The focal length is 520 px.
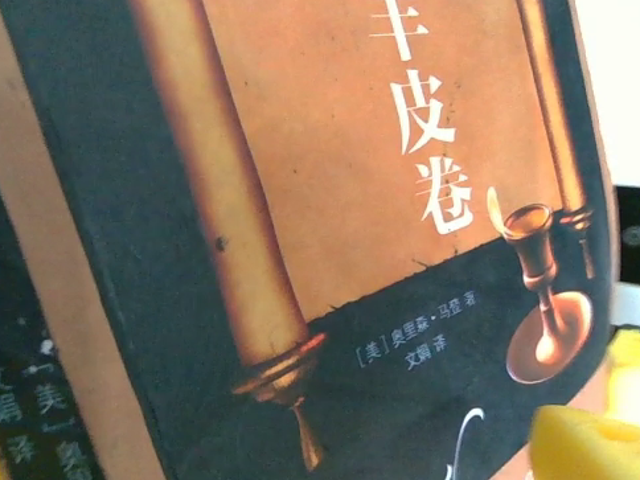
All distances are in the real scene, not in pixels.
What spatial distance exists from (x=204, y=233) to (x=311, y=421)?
31 mm

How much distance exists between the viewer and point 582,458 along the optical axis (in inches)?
2.87

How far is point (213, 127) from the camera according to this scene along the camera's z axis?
0.224 feet

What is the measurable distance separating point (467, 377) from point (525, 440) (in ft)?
0.077

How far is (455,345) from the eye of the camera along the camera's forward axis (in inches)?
3.65

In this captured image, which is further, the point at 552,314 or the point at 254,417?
the point at 552,314

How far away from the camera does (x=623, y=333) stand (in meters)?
0.178

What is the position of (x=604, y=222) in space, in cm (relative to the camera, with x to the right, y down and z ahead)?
(7.0, -0.4, 12.5)

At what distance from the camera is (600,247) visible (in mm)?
123

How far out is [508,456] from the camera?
0.099 metres

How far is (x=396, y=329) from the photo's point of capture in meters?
0.084

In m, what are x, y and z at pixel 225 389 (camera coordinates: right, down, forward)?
(-0.012, 0.019, 0.066)

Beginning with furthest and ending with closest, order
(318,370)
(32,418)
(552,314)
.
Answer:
(552,314)
(318,370)
(32,418)

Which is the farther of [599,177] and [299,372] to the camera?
[599,177]

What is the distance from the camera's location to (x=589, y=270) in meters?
0.119

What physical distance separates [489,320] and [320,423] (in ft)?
0.141

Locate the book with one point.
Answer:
(355, 259)

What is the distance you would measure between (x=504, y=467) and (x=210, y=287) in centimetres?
7.2
